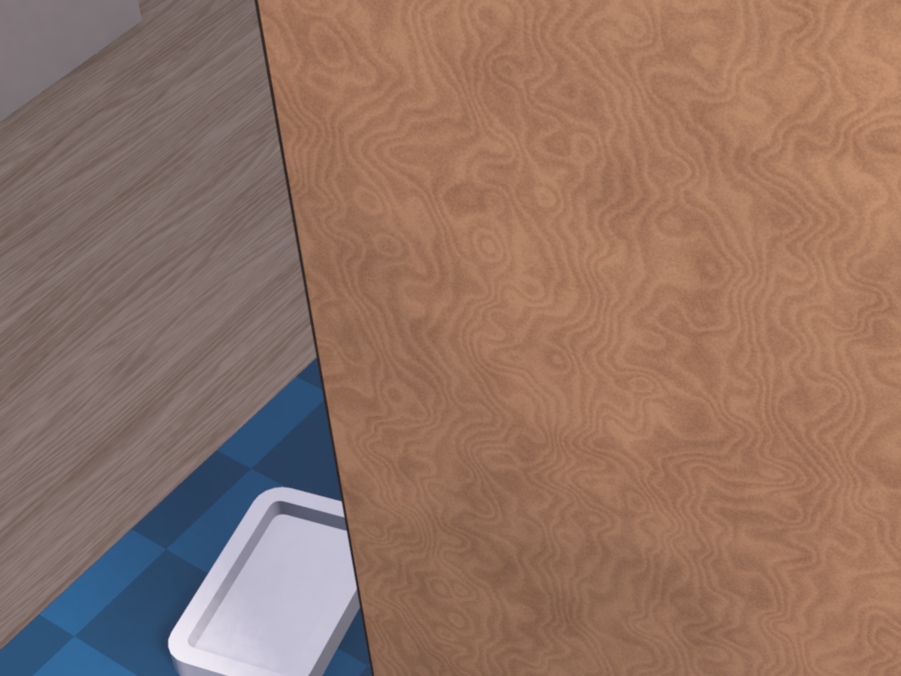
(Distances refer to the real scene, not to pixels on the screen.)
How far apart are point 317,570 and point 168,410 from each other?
1.037 m

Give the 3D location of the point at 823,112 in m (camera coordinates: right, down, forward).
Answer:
(0.074, -0.045, 0.378)

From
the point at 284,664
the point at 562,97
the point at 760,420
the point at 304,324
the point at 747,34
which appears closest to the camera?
the point at 747,34

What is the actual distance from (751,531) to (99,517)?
52.39 inches

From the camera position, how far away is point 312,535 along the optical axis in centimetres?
83.3

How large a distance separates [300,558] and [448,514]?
312 millimetres

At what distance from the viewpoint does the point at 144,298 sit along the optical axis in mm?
1955

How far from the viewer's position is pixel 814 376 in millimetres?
427

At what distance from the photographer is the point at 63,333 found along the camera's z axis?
6.317 ft

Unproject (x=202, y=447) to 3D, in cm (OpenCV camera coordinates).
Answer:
(-23.5, 10.4, 179.2)

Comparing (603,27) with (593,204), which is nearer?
(603,27)

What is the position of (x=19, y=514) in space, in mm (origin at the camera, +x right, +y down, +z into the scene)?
(-398, 163, 1747)

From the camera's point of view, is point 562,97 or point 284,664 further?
point 284,664

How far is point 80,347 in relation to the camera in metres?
1.908

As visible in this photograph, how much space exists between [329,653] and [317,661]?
1.1 cm

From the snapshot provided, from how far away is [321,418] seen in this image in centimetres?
88.9

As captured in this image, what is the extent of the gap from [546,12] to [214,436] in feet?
4.726

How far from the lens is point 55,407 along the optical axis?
1847 mm

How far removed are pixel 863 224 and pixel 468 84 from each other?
91mm

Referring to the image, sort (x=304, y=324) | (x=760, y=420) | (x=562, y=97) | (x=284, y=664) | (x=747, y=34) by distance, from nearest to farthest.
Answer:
1. (x=747, y=34)
2. (x=562, y=97)
3. (x=760, y=420)
4. (x=284, y=664)
5. (x=304, y=324)

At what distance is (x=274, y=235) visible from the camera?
2013 mm

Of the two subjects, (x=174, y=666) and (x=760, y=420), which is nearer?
(x=760, y=420)

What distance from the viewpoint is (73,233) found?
80.35 inches
